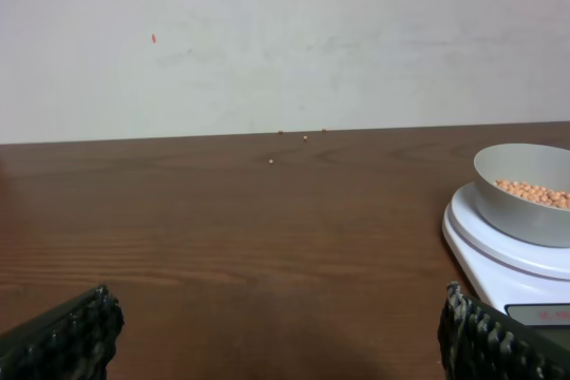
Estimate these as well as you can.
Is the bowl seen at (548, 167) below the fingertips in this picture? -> no
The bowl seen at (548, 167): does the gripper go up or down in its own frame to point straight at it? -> down
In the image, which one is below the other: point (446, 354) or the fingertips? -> point (446, 354)
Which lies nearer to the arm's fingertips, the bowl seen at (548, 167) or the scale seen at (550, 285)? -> the scale
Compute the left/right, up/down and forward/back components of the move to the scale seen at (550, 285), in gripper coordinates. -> 211 mm to the right, then 113 mm down, then 138 mm forward
